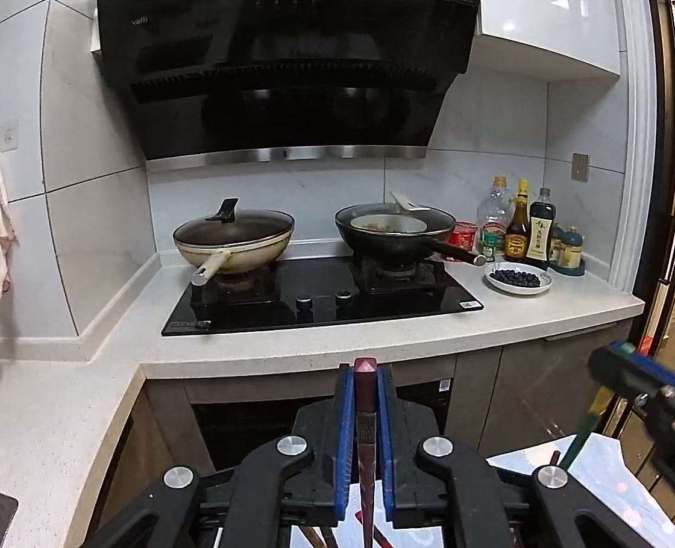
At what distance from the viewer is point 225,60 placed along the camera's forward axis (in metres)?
0.708

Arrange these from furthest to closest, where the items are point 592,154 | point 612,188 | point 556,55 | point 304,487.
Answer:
point 592,154, point 612,188, point 556,55, point 304,487

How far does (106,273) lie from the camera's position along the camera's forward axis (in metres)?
0.796

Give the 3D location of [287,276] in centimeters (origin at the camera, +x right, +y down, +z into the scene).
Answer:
(-14.2, 0.7, 105.6)

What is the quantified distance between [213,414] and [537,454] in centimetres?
64.7

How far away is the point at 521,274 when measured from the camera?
0.971 meters

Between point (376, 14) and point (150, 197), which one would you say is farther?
point (150, 197)

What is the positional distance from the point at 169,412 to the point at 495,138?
1.318 metres

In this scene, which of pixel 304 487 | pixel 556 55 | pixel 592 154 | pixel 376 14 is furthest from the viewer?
pixel 592 154

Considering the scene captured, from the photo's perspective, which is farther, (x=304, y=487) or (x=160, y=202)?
(x=160, y=202)

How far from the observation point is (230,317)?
32.76 inches

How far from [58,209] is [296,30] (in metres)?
0.622

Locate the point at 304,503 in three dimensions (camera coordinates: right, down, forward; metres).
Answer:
(-0.007, 0.044, 0.061)

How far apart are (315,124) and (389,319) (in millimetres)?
594

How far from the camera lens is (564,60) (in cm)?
77.3

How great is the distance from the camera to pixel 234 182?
3.710 ft

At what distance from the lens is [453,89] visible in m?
1.114

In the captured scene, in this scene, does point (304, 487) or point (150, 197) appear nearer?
point (304, 487)

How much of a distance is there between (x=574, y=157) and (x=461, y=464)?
135.6cm

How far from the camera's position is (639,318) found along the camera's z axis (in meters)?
0.857

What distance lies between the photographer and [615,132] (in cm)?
84.5

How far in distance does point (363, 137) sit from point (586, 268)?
0.863 metres

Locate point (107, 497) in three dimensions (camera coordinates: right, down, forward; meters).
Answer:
(-0.370, 0.347, 0.422)
